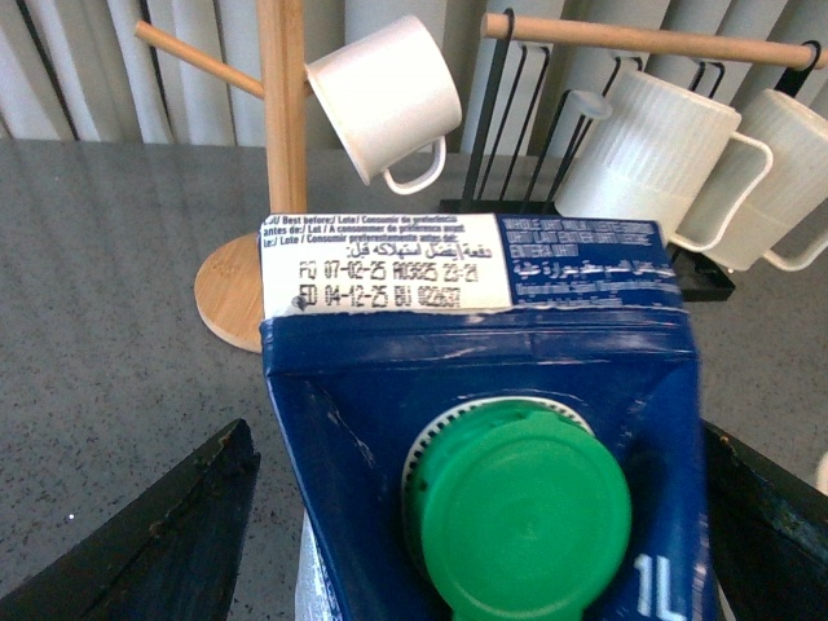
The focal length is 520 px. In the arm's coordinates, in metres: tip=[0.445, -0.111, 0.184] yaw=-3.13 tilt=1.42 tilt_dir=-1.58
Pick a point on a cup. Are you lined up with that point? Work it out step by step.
Cup: at (386, 93)
Where the gripper would land if lowered vertically: (458, 426)
Gap right in the image ≈ -0.024 m
Gap up in the image ≈ 0.207 m
Image right, in the arm's axes = (cos(yaw), sin(yaw)) = (cos(-3.13), sin(-3.13)) = (-1.000, -0.012)
Image up, in the arm's axes = (-sin(yaw), cos(yaw)) = (0.012, -1.000)
Move = gap right · image right + gap up · image up = -0.024 · (-1.000, -0.012) + 0.207 · (0.012, -1.000) = (0.026, -0.207) m
Goal = tip + move = (0.445, -0.111) + (0.026, -0.207) = (0.471, -0.318) m
Distance to move = √(0.026² + (-0.207)²) = 0.209 m
Lined up (within 0.02 m)? 0.209 ≥ 0.02, so no
